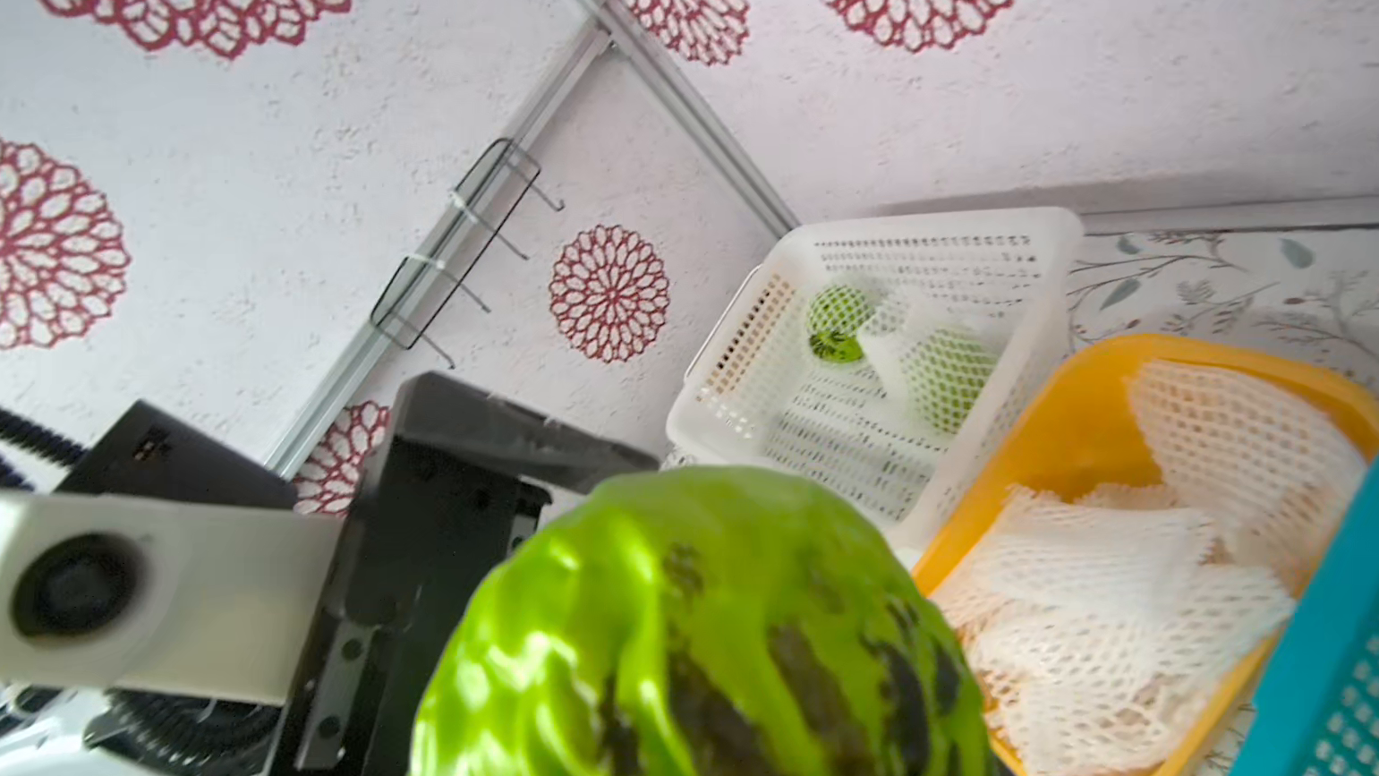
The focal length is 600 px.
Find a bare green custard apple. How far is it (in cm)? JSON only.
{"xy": [642, 682], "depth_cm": 5.6}
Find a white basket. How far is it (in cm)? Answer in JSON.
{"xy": [796, 413], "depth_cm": 66.9}
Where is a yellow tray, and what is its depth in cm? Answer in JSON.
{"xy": [1071, 447], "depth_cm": 41.5}
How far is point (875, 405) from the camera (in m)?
0.595
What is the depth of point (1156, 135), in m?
0.466
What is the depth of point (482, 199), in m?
0.687
